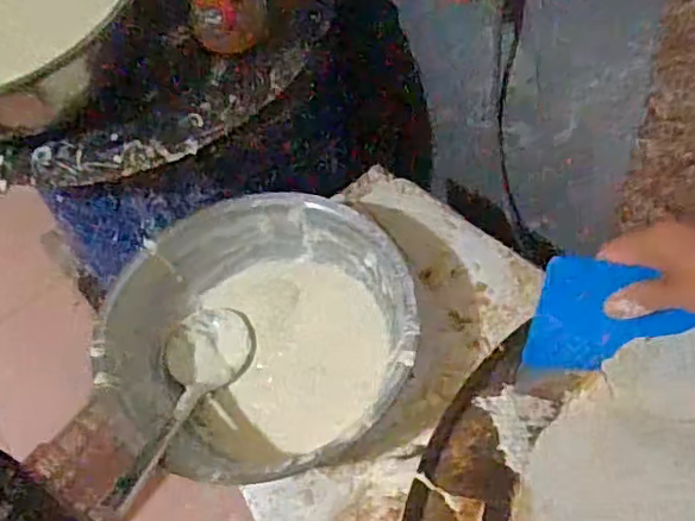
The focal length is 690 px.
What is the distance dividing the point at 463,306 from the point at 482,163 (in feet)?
1.049

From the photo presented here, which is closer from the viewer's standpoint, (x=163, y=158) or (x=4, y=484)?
(x=163, y=158)

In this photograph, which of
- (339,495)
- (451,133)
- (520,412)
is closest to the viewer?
(520,412)

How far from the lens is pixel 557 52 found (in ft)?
2.811

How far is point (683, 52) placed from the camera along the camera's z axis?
0.698 m

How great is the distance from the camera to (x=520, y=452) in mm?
490

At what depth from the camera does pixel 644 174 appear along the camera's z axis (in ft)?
2.767

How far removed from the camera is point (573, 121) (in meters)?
0.908

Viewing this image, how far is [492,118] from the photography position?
1.056 metres

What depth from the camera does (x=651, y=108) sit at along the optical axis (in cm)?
77.8

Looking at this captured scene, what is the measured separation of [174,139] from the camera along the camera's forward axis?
2.858 feet

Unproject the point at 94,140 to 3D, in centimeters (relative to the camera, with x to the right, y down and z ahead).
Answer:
(-31.6, -15.0, 86.5)

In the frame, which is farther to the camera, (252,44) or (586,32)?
(252,44)

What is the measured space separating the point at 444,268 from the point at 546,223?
220mm

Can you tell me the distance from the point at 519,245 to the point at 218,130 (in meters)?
0.530

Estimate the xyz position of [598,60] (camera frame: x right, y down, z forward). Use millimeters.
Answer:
(292, -234, 805)

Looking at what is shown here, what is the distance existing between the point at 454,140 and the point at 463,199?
104mm

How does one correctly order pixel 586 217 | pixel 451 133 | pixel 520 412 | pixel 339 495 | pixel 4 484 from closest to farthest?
pixel 520 412, pixel 339 495, pixel 586 217, pixel 451 133, pixel 4 484

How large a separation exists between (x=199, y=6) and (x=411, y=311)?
447 mm

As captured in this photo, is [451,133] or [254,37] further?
[451,133]

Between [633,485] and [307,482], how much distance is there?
1.383 ft

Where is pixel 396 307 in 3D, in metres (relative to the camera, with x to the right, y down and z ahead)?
(0.060, 0.057, 0.845)

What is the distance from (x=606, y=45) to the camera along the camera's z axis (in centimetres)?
78.3
